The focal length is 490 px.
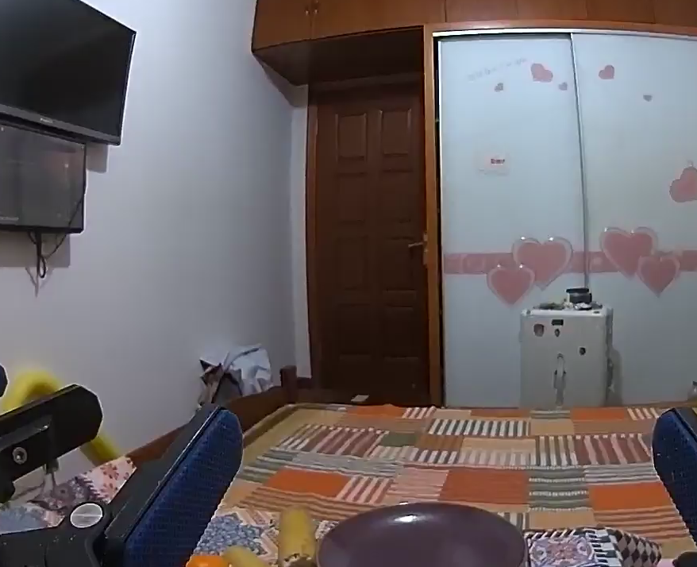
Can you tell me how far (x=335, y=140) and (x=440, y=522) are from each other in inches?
114.03

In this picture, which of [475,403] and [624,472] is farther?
[475,403]

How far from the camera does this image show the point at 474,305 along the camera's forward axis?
228.5 cm

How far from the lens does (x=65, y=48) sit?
1241 mm

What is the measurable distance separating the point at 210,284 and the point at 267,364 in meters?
0.466

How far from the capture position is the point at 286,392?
5.403ft

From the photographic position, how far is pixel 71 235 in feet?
4.812

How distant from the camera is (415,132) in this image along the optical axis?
9.621 feet

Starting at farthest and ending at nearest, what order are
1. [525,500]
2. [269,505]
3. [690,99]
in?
[690,99], [269,505], [525,500]

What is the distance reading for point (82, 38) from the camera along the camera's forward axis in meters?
1.301

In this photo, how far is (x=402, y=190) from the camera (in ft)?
9.734

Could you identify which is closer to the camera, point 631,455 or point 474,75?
point 631,455

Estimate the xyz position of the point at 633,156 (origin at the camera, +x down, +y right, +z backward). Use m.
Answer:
(-0.609, 1.326, -1.985)

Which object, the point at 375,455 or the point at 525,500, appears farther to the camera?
the point at 375,455

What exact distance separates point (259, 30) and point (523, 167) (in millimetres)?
1697

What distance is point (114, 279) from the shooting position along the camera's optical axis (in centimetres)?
167.8

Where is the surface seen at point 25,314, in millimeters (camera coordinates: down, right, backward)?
(96, -1005, -1268)

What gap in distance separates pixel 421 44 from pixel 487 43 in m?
0.413

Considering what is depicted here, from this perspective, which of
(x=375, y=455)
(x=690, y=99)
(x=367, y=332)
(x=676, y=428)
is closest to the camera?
(x=676, y=428)

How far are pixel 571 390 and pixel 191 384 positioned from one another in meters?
1.627

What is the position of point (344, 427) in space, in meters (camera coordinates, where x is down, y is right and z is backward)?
(0.418, -0.019, -1.396)

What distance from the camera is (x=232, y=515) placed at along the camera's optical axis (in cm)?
54.1

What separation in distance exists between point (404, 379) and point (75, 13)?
2604mm
